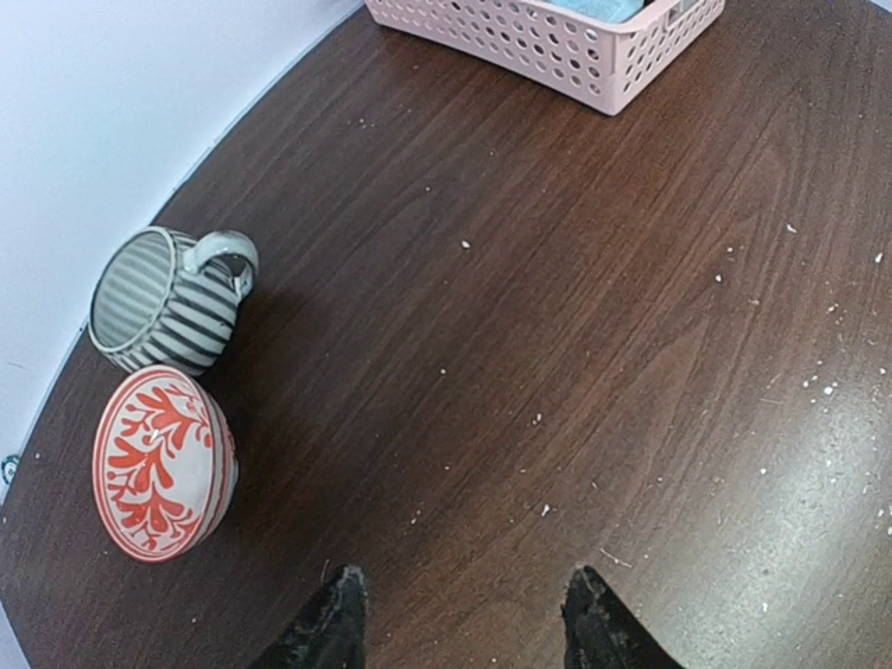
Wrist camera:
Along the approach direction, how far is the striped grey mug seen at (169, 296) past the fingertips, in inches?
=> 6 in
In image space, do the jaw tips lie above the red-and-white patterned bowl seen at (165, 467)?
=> no
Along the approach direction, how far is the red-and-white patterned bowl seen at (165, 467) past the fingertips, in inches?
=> 6 in
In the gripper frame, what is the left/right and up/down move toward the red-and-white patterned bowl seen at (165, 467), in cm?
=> left 20 cm, then down 10 cm
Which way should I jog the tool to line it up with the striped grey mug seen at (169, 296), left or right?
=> left
